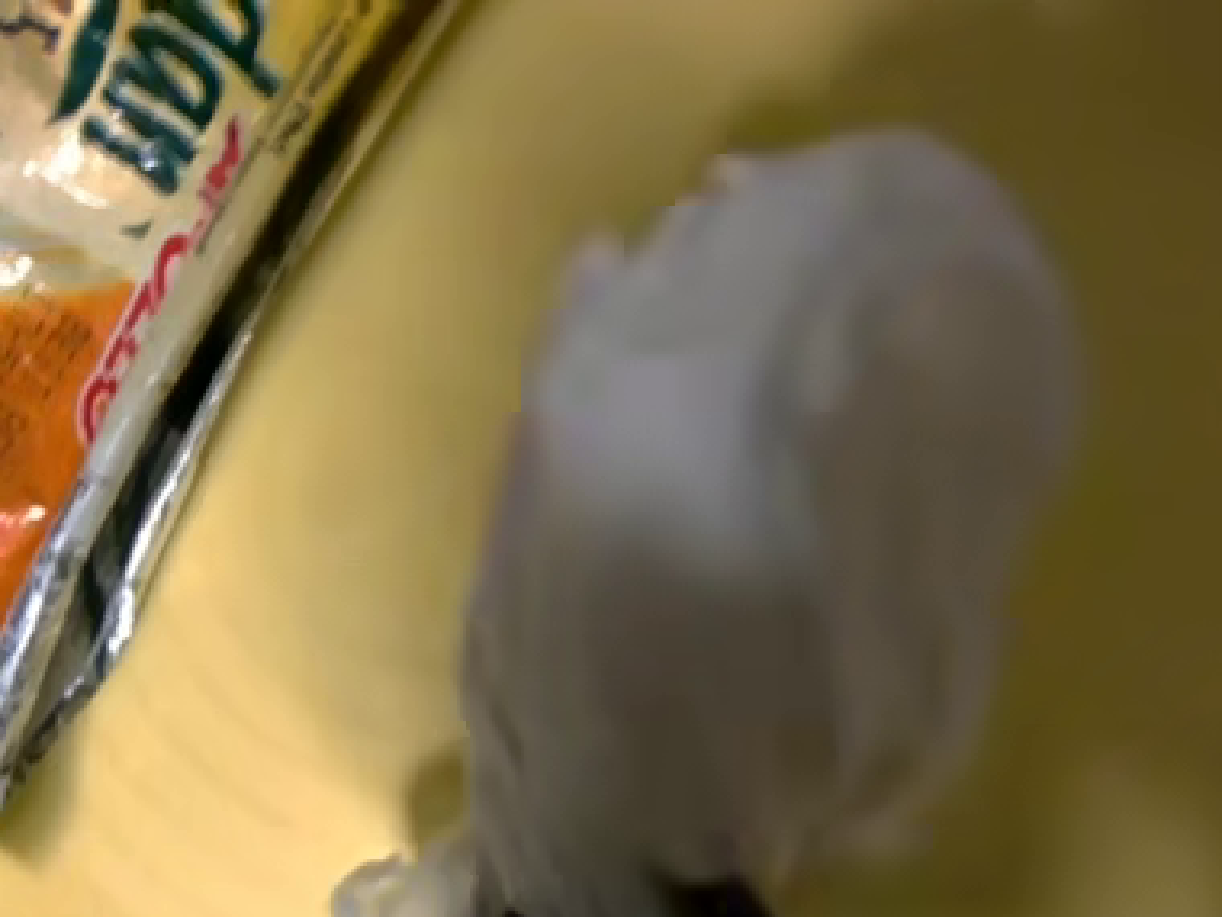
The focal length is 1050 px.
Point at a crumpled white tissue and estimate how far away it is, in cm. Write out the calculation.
Pixel: (770, 551)
Endpoints: (484, 557), (979, 720)
Apparent size = sqrt((979 - 484)**2 + (720 - 557)**2) = 521 px
True size ~ 4.6 cm
Distance from the camera = focal length * true size / apparent size = 1050 * 4.6 / 521 = 9.3 cm
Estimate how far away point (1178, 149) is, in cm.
8.0
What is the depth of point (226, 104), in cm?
8.8
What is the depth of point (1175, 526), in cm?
8.7
